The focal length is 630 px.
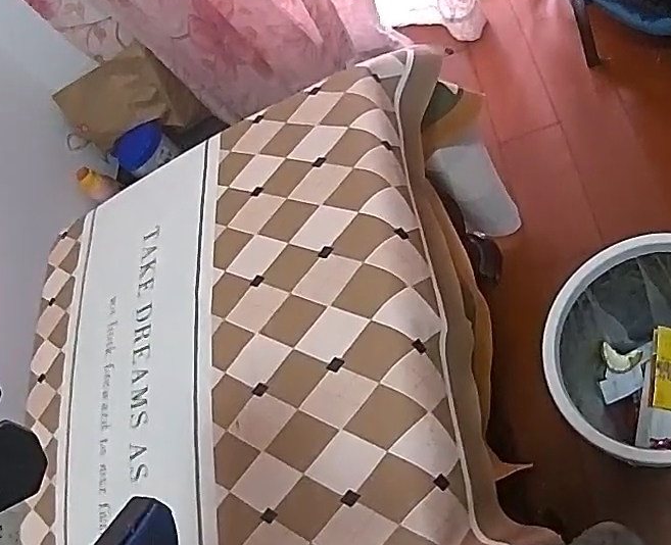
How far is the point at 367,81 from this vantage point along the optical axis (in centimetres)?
71.5

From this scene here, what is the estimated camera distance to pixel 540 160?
1.065 meters

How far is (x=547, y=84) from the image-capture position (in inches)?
44.68

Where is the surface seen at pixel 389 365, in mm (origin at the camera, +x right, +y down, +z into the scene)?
(45, 78, 520)

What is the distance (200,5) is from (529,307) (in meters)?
0.840

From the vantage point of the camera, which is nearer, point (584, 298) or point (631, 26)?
point (584, 298)

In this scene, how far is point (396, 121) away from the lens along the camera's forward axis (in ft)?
2.316

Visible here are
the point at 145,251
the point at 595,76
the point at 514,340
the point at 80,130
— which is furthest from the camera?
the point at 80,130

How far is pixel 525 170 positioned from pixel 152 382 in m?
0.733

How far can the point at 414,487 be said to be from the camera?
0.462m

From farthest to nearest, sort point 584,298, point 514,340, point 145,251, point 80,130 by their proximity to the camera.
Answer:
point 80,130 → point 514,340 → point 145,251 → point 584,298

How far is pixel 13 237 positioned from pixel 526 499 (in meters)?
1.145

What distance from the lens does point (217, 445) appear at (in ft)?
1.910

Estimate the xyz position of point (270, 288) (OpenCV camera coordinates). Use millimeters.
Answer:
(-66, 15, 634)

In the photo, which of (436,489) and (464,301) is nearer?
(436,489)

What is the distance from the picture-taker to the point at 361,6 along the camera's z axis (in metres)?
1.240

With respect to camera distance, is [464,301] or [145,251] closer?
[464,301]

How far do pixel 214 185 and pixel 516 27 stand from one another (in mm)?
833

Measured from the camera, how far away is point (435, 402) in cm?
51.3

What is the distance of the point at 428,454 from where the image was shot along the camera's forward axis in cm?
47.9

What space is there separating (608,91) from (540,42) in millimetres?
215

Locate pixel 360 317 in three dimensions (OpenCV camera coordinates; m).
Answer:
(0.022, 0.040, 0.558)

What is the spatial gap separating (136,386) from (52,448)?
0.169 meters
